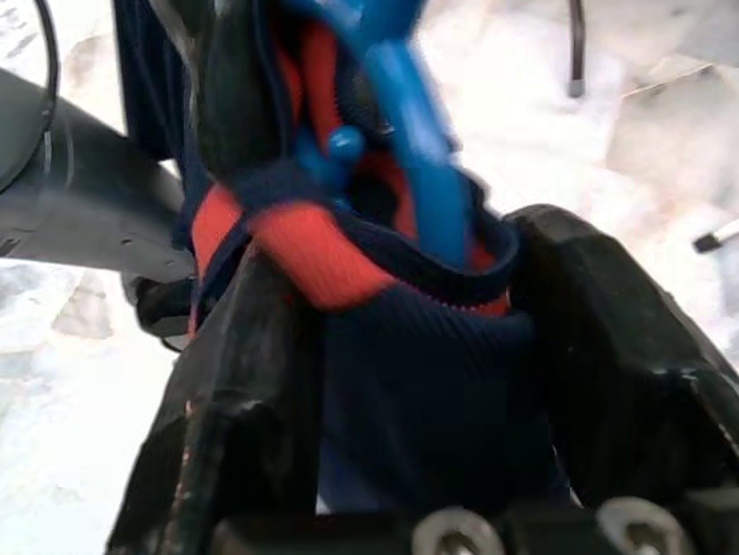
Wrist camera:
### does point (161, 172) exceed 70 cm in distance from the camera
no

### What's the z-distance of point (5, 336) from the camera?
Roughly 86.4 cm from the viewpoint.

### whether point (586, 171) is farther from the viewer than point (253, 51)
yes

